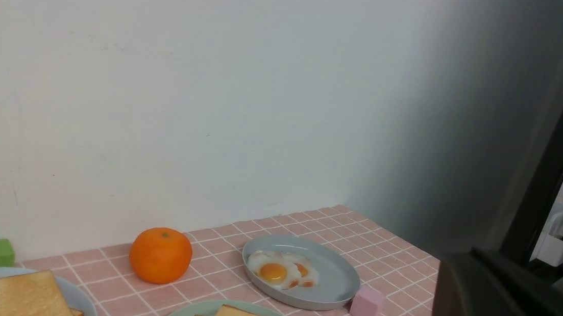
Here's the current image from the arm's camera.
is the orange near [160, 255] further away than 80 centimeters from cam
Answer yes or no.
No.
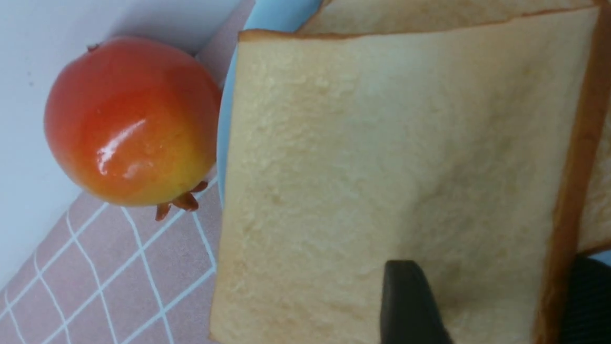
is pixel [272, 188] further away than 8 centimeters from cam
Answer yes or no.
Yes.
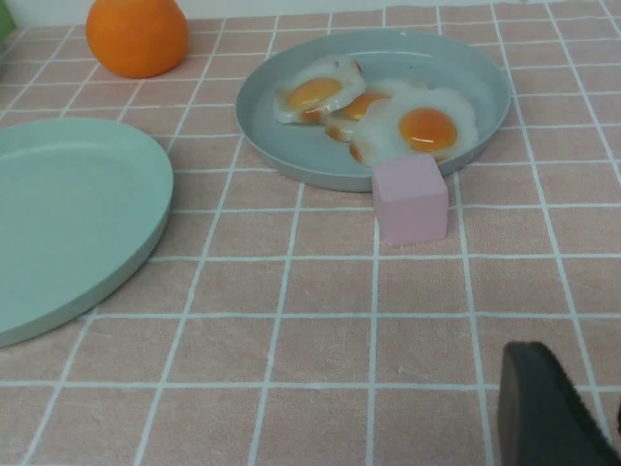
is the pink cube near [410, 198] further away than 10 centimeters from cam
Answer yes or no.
Yes.
